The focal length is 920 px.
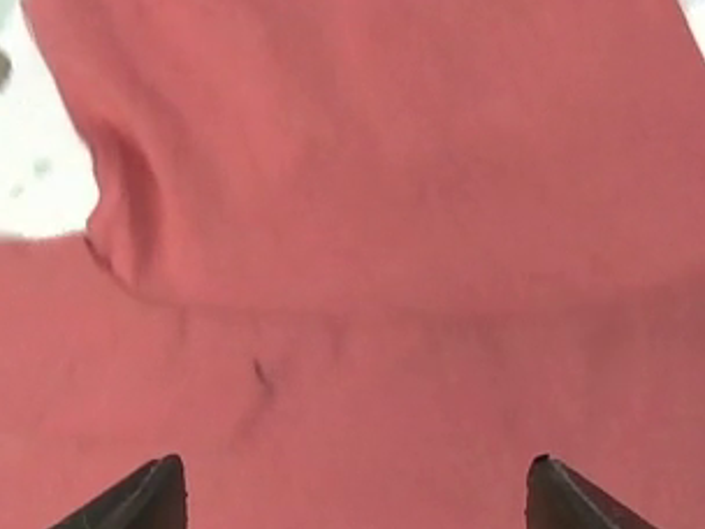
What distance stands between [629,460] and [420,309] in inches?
3.08

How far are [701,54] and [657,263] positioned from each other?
57 millimetres

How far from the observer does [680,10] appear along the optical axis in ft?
0.822

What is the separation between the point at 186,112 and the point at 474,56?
0.093 metres

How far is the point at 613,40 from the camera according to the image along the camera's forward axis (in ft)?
0.843

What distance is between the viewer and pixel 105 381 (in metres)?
0.322

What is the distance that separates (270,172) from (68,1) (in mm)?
87

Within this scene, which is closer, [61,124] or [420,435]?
[420,435]

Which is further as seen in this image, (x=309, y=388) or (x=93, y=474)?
(x=93, y=474)

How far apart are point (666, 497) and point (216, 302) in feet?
0.510

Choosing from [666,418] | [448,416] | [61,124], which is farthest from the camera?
[61,124]

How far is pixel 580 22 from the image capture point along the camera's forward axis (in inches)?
10.18

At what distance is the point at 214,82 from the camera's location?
29.3cm

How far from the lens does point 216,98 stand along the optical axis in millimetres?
294

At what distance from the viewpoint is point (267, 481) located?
12.14 inches

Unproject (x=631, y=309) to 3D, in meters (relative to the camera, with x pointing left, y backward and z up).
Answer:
(-0.081, -0.264, -0.013)

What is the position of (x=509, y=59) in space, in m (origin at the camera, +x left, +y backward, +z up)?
(-0.044, -0.266, 0.057)

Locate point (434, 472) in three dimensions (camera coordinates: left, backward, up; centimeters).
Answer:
(-2.7, -29.0, -6.7)

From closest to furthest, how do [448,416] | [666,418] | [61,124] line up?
[666,418]
[448,416]
[61,124]

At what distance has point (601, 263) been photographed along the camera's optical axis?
26.5 cm

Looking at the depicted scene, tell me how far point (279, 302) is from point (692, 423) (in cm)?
13.3

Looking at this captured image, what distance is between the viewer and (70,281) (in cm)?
32.1
